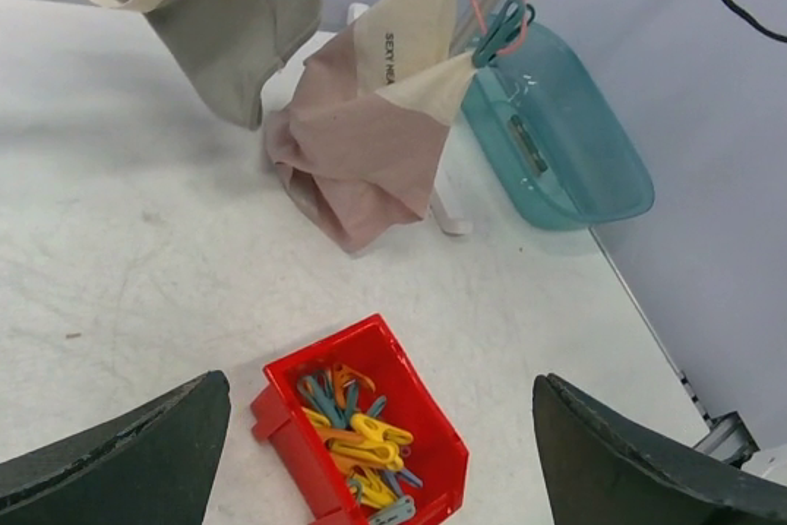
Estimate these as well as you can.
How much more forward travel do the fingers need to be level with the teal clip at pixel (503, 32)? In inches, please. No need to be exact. 14 inches
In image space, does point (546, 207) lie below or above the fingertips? above
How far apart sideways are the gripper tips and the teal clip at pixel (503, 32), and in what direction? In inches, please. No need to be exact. 3 inches right
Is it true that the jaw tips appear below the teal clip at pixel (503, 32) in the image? yes
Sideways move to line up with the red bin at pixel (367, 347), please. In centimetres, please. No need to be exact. 3 centimetres left
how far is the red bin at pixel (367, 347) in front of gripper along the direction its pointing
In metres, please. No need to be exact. 0.21 metres
